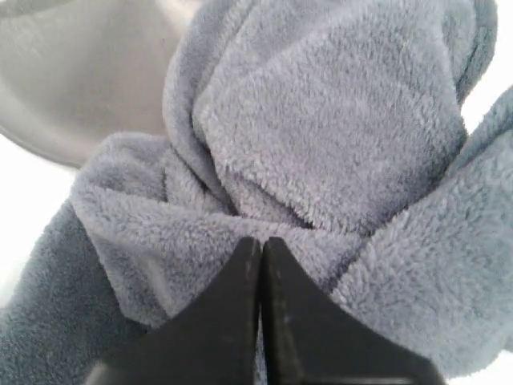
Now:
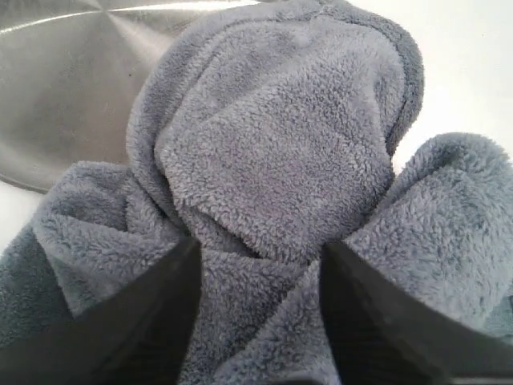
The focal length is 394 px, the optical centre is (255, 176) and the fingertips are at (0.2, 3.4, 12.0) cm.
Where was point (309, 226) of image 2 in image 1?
[369, 193]
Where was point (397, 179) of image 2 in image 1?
[472, 135]
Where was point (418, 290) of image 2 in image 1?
[508, 261]
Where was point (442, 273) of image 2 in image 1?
out of view
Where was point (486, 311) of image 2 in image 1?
out of view
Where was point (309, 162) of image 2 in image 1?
[366, 118]
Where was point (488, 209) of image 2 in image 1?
out of view
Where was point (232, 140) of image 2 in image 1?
[278, 96]
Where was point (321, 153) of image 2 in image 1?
[380, 108]
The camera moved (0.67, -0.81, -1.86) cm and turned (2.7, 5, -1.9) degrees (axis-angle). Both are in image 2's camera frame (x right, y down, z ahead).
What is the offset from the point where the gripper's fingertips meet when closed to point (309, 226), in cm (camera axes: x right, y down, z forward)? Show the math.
Same point in image 1: (369, 193)
Lens distortion: small
Corrected for the turn = (369, 193) rotated by (-2.7, -5, 1.9) degrees = (332, 214)
Shift in x = 332 - 309 = 23 px
Pixels from centre = 332 - 255 = 77 px
Depth = (focal length × move right - pixels from centre × move ahead) / shift = (394 × 0.67 - 77 × (-1.86)) / 23 = (263.98 - (-143.22)) / 23 = 407.2 / 23 = 17.7 cm
Right of the camera = (x - centre x) × depth / focal length = (309 - 255) × 17.7 / 394 = 2.4 cm
Down from the camera = (y - centre y) × depth / focal length = (226 - 176) × 17.7 / 394 = 2.2 cm
Offset = (right, down, depth) - fingertips = (2.4, 2.2, 17.7) - (0.2, 3.4, 12.0) = (2.2, -1.2, 5.7) cm
Would the fingertips close on that exact spot? no
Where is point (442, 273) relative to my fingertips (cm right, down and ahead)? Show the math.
Same point in image 1: out of view, so can't triangulate
Estimated depth ≈ 13.9 cm
Right of the camera = (x - centre x) × depth / focal length = (442 - 255) × 13.9 / 394 = 6.6 cm
Down from the camera = (y - centre y) × depth / focal length = (273 - 176) × 13.9 / 394 = 3.4 cm
Offset = (right, down, depth) - fingertips = (6.6, 3.4, 13.9) - (0.2, 3.4, 12.0) = (6.4, 0.0, 1.9) cm
Would the fingertips close on that exact spot? no
